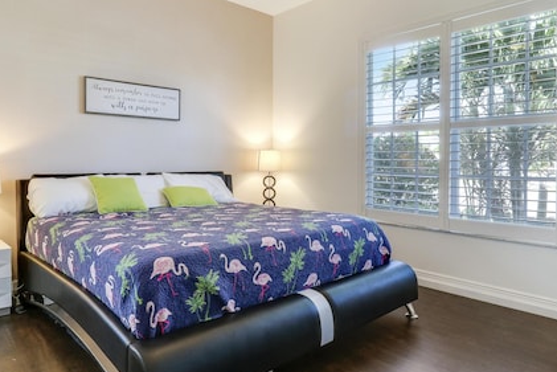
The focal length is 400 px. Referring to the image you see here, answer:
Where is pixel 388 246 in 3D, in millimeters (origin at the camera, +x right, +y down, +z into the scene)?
(771, 420, 2779)

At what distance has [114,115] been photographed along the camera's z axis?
365 centimetres

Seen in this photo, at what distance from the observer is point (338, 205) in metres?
4.19

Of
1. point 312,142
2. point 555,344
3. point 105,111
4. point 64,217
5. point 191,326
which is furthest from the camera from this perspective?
point 312,142

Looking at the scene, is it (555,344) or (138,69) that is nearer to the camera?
(555,344)

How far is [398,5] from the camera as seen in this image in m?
3.54

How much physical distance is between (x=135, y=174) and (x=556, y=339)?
11.4 ft

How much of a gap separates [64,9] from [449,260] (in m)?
3.86

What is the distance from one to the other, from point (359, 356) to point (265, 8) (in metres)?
3.94

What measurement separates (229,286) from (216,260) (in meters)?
0.14

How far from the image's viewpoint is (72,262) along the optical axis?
2232 mm

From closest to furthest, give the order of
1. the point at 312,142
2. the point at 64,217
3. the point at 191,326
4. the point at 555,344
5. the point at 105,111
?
1. the point at 191,326
2. the point at 555,344
3. the point at 64,217
4. the point at 105,111
5. the point at 312,142

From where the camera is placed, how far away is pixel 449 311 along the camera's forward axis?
291cm

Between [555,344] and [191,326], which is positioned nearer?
[191,326]

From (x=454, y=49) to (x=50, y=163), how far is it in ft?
11.4

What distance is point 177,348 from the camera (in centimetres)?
158

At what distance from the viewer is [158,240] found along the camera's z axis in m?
2.06

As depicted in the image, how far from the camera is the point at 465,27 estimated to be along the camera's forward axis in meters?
3.10

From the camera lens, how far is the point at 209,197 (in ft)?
12.0

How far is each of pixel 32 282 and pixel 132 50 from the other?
2167mm

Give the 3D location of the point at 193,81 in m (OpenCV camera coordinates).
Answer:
(-0.90, -1.12, 4.20)

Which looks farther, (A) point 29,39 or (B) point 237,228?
(A) point 29,39

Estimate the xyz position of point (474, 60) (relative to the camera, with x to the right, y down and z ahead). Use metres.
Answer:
(1.56, -1.00, 3.06)
